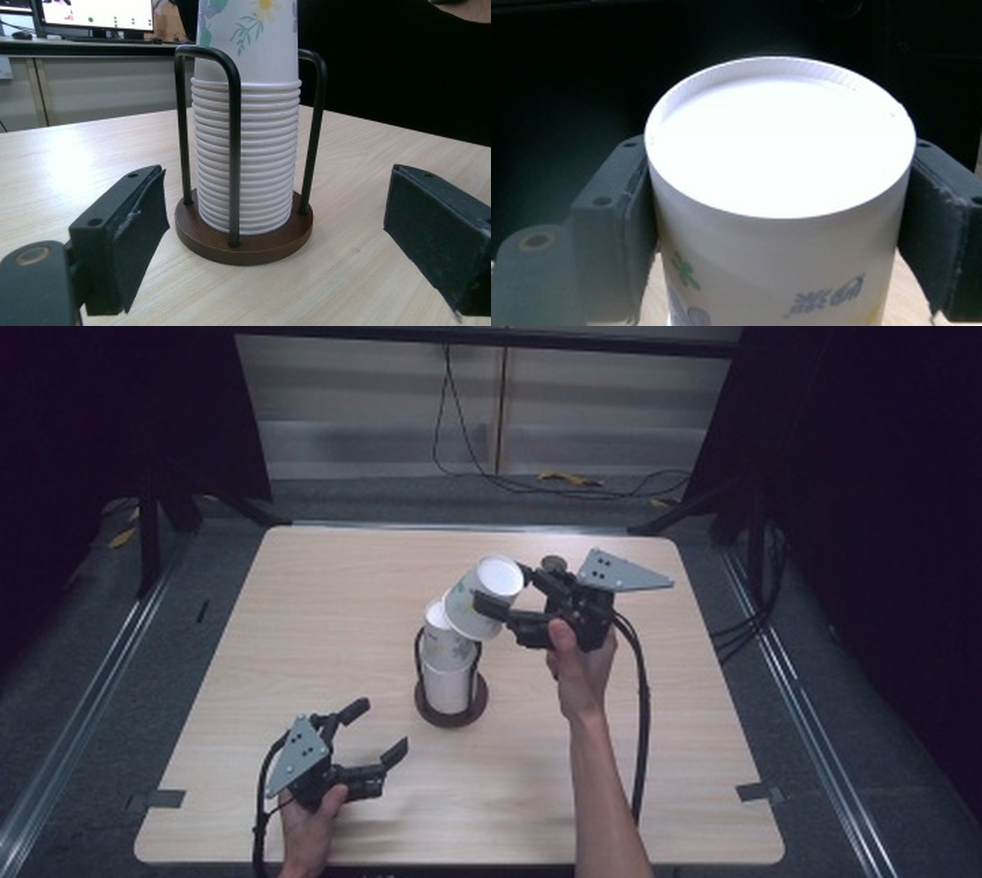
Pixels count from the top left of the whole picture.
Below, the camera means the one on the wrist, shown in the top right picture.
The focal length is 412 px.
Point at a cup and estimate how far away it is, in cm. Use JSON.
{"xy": [777, 223], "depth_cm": 6.6}
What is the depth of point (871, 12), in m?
1.427
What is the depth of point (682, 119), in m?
0.088
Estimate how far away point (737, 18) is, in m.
1.301
